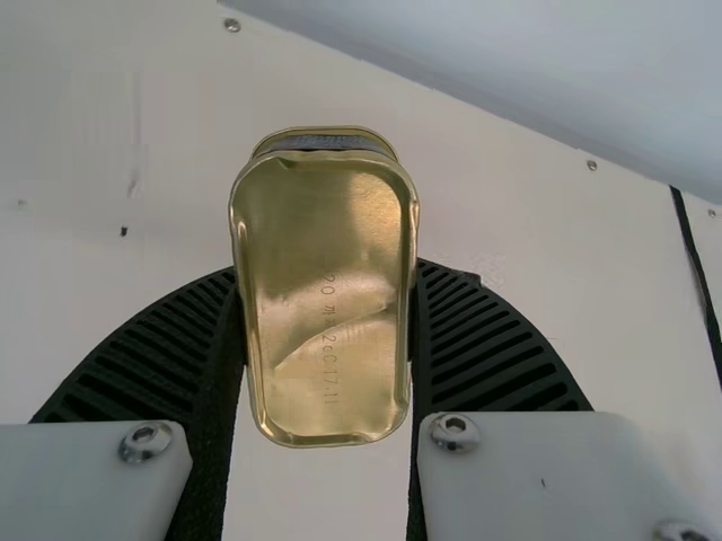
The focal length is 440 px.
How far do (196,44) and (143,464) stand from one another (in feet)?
1.239

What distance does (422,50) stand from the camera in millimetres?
471

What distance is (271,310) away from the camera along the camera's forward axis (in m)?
0.115

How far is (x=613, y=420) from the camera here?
6.8 cm

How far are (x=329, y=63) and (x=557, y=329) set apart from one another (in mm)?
339

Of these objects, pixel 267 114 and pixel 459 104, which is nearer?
pixel 267 114

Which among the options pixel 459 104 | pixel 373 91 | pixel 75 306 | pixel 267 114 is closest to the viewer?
pixel 75 306

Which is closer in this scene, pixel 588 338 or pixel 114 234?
pixel 114 234

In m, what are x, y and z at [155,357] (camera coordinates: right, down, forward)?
(-0.043, 0.020, 0.091)

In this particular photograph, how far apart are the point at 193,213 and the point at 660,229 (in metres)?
0.566

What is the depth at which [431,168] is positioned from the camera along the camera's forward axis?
0.429 m

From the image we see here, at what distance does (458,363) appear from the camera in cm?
9.0

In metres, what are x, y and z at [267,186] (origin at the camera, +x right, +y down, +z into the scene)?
(-0.022, -0.018, 0.105)

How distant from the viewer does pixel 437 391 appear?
0.084 meters

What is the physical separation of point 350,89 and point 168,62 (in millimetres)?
159

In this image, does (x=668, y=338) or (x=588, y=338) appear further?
(x=668, y=338)

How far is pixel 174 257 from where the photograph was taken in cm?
29.8

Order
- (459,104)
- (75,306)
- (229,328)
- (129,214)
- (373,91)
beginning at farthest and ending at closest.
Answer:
1. (459,104)
2. (373,91)
3. (129,214)
4. (75,306)
5. (229,328)

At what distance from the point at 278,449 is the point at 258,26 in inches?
13.96

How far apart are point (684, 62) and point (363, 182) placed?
551 mm

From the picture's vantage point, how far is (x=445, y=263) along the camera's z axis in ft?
1.305

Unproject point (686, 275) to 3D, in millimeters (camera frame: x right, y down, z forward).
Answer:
(416, 15, 556)

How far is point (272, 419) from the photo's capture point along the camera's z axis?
12.5cm
